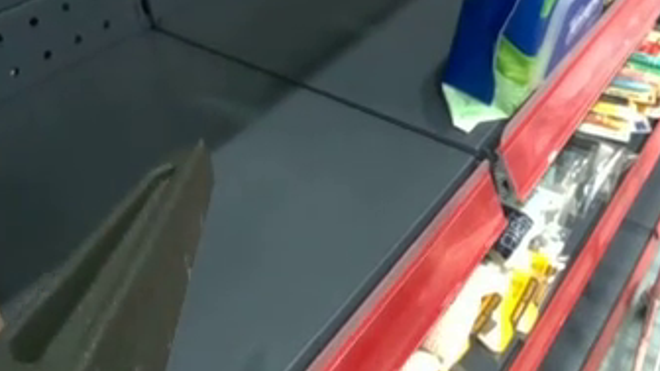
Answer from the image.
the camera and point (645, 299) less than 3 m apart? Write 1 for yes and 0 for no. 1
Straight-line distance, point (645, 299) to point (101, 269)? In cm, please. 146.1 cm
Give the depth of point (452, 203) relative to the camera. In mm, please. 357 mm
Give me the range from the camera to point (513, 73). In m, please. 0.377 m
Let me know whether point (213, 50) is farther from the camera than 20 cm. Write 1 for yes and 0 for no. 1
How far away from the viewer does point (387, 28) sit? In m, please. 0.500 m
